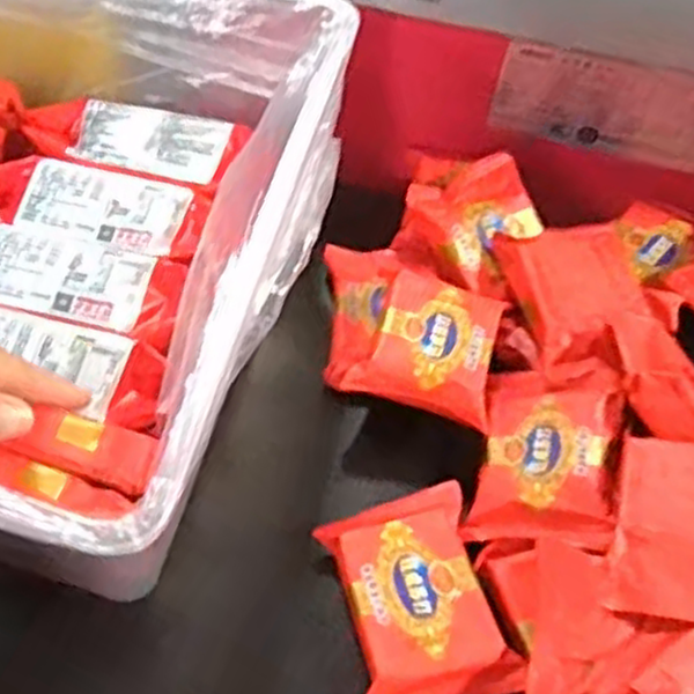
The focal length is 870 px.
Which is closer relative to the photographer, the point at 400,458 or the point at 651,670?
the point at 651,670

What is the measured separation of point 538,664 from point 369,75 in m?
0.336

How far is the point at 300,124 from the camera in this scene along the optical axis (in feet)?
1.241

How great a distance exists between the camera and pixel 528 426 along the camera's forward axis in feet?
1.440

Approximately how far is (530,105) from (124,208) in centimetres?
24.5

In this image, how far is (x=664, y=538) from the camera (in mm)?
376

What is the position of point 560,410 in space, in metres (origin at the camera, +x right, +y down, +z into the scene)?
(0.098, 0.029, 0.441)

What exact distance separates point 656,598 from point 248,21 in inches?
12.53

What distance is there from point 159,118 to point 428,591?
287 mm

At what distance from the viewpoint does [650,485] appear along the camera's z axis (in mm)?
392

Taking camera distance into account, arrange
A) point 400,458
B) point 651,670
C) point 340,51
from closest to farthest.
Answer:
point 651,670, point 340,51, point 400,458

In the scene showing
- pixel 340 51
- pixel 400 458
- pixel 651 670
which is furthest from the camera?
pixel 400 458

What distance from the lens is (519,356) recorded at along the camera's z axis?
0.473 metres

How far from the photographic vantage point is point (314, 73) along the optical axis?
1.317ft

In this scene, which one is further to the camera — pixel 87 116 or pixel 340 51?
pixel 87 116

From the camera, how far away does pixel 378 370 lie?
0.438 metres

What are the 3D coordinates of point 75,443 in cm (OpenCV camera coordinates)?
(-10.1, 3.5, 31.0)

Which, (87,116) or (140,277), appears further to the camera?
(87,116)

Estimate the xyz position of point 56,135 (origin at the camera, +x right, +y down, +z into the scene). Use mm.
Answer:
(-170, -123, 484)

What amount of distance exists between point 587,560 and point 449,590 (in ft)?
0.192

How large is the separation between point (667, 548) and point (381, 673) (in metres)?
0.126

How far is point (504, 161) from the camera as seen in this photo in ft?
1.692

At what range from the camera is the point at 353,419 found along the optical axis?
1.528 feet
